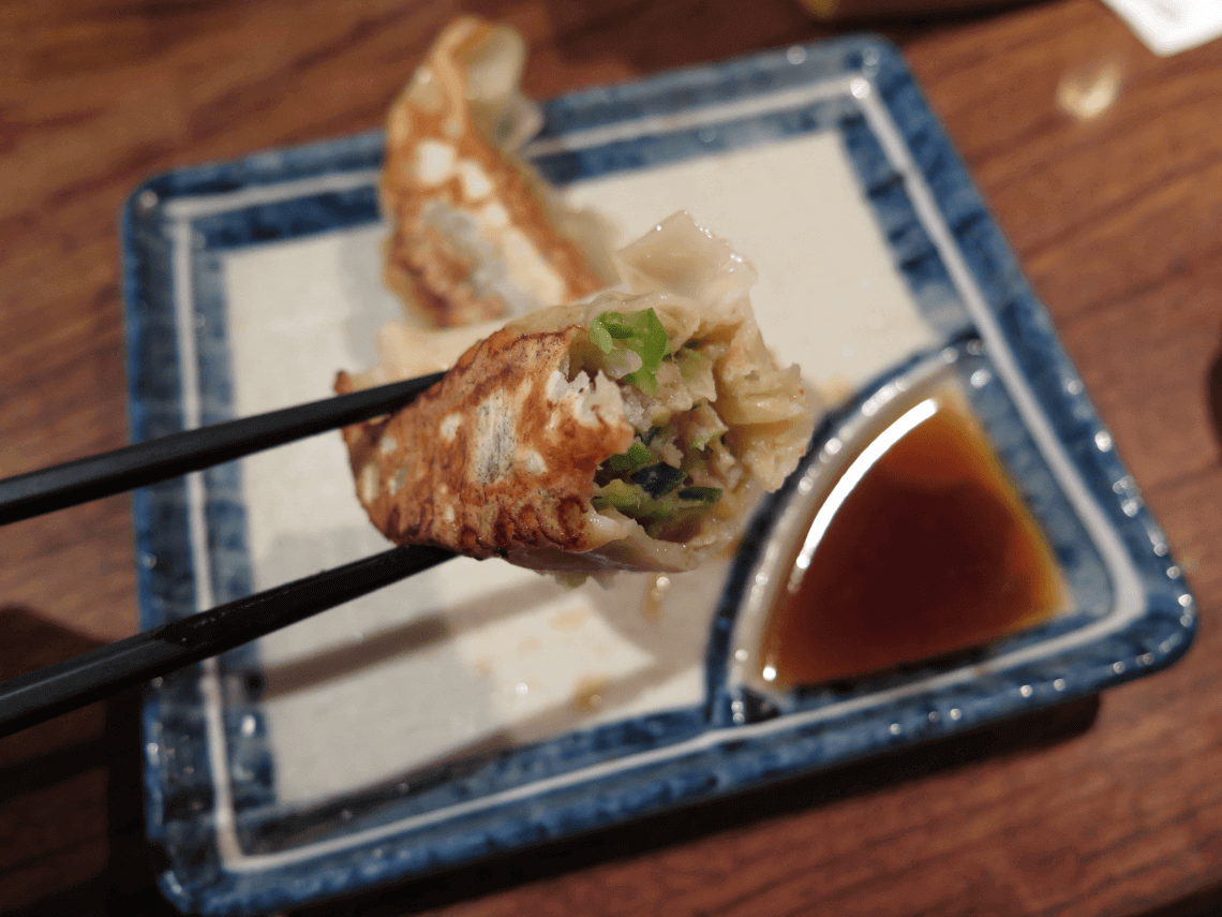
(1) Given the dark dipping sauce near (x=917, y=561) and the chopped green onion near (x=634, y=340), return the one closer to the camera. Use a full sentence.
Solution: The dark dipping sauce near (x=917, y=561) and the chopped green onion near (x=634, y=340) differ in depth, and the closer of them is the chopped green onion.
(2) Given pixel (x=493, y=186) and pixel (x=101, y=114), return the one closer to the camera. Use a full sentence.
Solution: Pixel (x=493, y=186) and pixel (x=101, y=114) differ in depth, and the closer of them is pixel (x=493, y=186).
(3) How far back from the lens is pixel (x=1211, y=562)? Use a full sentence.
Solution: Pixel (x=1211, y=562) has a depth from the camera of 15.8 cm.
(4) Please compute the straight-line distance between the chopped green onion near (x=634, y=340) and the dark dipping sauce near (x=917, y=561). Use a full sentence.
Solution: As the crow flies, the chopped green onion near (x=634, y=340) to the dark dipping sauce near (x=917, y=561) is 8.0 cm.
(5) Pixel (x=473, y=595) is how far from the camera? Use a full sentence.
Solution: In this image, the depth of pixel (x=473, y=595) is roughly 15.3 cm.
